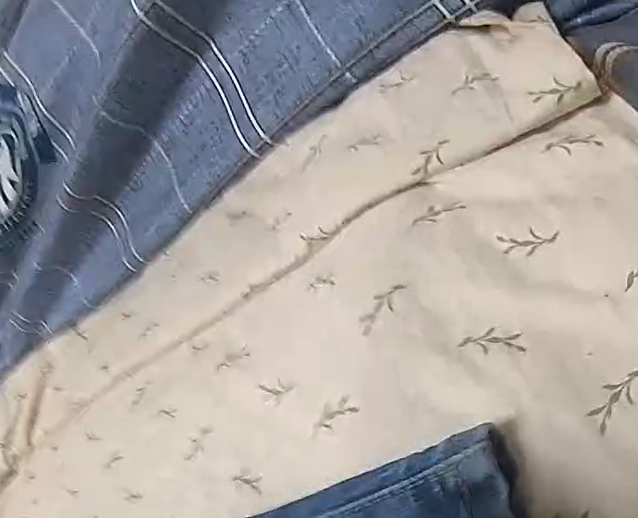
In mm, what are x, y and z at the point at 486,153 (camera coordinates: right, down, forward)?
(75, -52, 255)

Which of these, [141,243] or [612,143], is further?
[141,243]

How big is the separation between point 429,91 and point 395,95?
2.5 cm

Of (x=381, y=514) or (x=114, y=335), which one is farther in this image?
(x=114, y=335)

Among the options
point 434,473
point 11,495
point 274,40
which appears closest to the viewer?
point 434,473

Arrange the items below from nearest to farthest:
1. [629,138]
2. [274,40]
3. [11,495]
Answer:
[629,138] → [274,40] → [11,495]

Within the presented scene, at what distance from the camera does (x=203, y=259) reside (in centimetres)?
39.6

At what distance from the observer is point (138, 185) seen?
17.76 inches

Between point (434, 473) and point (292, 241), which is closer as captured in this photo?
point (434, 473)

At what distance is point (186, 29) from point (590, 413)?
1.181 ft

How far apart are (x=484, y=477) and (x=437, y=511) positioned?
20 millimetres

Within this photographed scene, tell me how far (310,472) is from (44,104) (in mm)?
388

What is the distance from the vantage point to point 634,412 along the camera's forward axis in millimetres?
157

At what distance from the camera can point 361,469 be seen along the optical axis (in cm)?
21.0

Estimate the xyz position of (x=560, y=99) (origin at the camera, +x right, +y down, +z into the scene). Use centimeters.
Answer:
(10.4, -7.7, 23.5)

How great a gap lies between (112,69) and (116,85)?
0.044 ft

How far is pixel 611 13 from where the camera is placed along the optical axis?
12.09 inches

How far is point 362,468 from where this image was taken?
0.689 feet

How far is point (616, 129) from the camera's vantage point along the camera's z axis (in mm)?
222

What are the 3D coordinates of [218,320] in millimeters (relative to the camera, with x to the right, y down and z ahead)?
(-62, 36, 348)

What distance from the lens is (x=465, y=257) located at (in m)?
0.231

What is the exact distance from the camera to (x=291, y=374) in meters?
0.270

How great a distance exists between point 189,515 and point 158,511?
0.034m
